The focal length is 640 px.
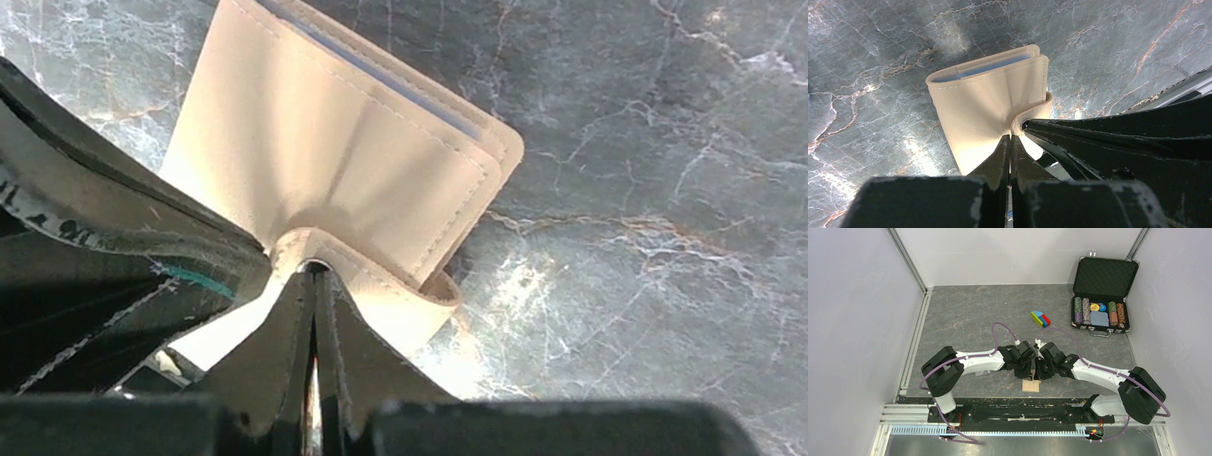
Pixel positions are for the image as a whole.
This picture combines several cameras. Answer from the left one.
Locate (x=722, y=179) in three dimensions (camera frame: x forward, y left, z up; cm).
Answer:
(13.9, -6.5, 1.0)

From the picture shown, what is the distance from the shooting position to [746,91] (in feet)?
0.430

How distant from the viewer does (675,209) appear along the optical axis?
145 millimetres

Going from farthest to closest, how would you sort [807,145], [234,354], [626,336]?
[626,336]
[807,145]
[234,354]

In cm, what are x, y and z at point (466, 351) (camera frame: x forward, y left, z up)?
(17.7, -1.6, -3.3)

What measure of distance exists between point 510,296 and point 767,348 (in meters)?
0.056

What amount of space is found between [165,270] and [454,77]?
0.077m

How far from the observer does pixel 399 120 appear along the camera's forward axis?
0.135m

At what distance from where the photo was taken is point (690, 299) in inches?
6.00

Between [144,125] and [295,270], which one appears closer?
[295,270]

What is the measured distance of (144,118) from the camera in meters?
0.175

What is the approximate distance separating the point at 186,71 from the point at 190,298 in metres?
0.070

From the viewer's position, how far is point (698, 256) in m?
0.148

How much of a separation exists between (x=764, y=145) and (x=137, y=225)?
12.0 cm

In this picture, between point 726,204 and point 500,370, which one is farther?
point 500,370

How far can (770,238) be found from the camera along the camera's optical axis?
142mm

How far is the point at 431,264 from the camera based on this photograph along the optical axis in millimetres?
146
